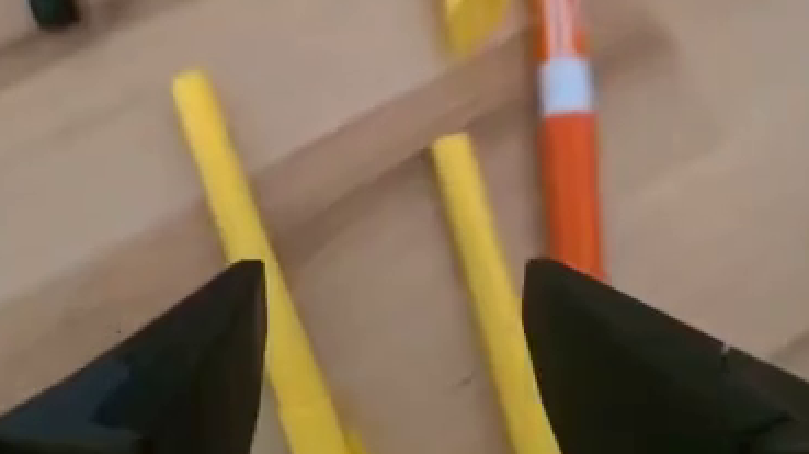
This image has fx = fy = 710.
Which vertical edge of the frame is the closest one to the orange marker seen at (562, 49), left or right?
Right

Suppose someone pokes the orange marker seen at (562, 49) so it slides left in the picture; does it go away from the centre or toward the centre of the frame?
Toward the centre

